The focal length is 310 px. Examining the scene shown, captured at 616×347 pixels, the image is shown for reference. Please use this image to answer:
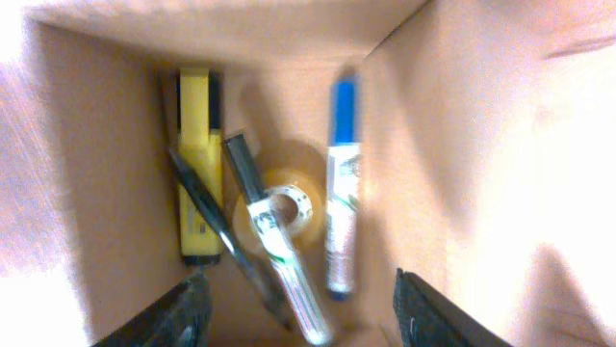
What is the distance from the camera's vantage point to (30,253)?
20.6cm

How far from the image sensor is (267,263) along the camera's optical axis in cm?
20.5

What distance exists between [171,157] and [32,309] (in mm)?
149

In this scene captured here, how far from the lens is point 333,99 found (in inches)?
7.74

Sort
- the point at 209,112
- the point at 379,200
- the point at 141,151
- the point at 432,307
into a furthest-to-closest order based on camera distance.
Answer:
the point at 379,200, the point at 209,112, the point at 141,151, the point at 432,307

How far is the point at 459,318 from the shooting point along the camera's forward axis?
65mm

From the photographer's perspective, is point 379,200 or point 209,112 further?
point 379,200

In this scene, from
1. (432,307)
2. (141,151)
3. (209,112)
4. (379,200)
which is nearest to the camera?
(432,307)

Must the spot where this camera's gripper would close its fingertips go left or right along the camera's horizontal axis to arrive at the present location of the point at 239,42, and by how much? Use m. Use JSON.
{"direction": "left", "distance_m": 0.029}

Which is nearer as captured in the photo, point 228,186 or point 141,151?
point 141,151

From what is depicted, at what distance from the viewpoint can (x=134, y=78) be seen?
158 millimetres

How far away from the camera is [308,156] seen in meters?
0.21

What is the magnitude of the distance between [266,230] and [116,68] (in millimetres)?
108

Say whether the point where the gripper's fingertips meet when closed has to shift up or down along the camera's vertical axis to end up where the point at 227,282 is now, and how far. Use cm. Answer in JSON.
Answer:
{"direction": "down", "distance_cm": 4.1}

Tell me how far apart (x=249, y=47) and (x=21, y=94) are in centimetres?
15.6

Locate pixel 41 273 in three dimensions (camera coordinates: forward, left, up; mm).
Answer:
(208, 177, -68)

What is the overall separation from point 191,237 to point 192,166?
1.74 inches

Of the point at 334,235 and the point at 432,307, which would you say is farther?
the point at 334,235

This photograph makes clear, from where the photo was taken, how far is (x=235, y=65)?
0.18 meters

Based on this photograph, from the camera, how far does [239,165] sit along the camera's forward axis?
16.7cm

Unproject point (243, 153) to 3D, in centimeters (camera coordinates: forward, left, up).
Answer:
(16.7, 3.3, 1.0)

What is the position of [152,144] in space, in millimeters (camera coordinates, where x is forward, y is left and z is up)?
(176, 86, 16)

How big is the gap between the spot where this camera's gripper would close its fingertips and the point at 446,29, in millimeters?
106

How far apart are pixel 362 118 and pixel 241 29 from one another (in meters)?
0.10

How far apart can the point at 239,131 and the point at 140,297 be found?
10.8cm

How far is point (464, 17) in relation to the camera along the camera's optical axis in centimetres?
11.2

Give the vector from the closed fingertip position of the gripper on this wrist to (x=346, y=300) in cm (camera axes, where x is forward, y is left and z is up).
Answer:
(12.6, -3.0, -5.6)
